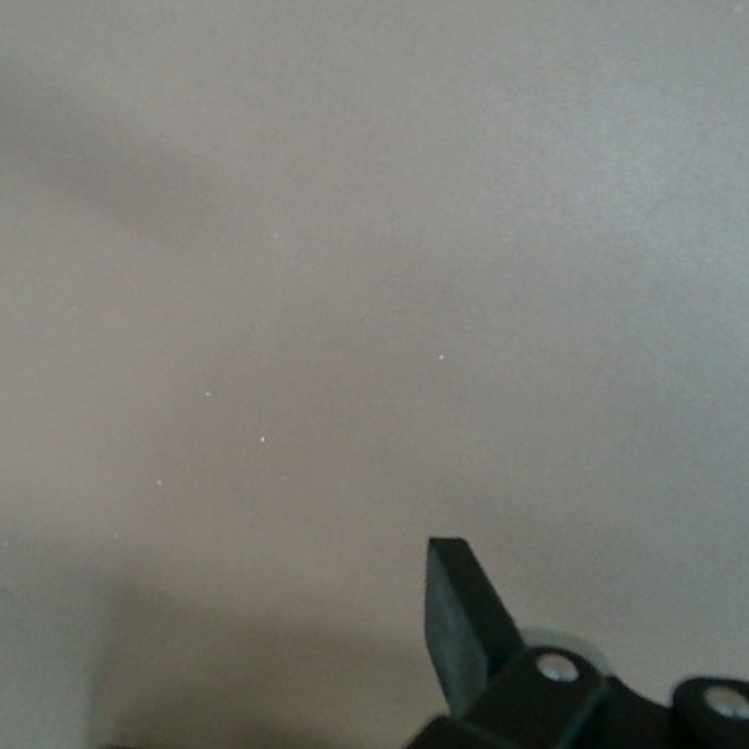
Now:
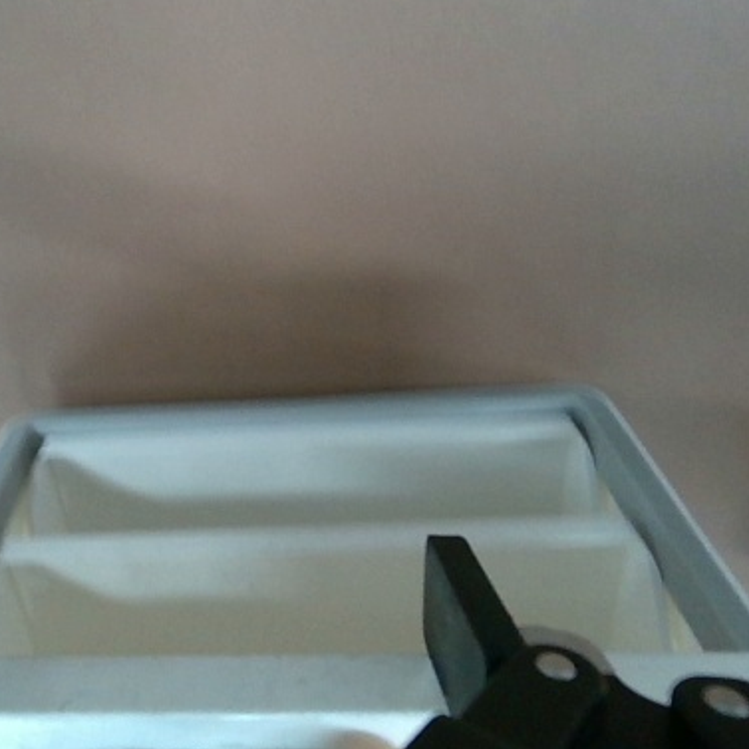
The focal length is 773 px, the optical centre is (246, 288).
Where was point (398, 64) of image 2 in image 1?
hidden
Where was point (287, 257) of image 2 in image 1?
[341, 684]
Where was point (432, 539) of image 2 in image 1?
on the gripper
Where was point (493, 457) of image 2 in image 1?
out of view
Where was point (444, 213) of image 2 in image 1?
hidden
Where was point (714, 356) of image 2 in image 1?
out of view
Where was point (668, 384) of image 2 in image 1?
out of view
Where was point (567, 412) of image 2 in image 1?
out of view
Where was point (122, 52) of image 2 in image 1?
[258, 521]
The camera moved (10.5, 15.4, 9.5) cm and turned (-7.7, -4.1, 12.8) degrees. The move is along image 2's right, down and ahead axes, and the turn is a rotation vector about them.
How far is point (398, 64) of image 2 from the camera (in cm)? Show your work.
Same point in image 1: hidden, so can't triangulate
Estimated depth ≈ 30.4 cm
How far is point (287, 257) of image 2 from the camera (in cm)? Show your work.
Same point in image 1: (341, 684)
Lens distortion: small
Corrected for the turn = (341, 684) rotated by (7.7, 4.1, -12.8) degrees = (462, 531)
Shift in y = 531 − 257 = 274 px
Pixels from centre = 531 − 288 = 243 px
Depth = (focal length × move down − pixels from centre × move ahead) / shift = (773 × 15.4 − 243 × 9.5) / 274 = (11904.2 − 2308.5) / 274 = 9595.7 / 274 = 35.0 cm
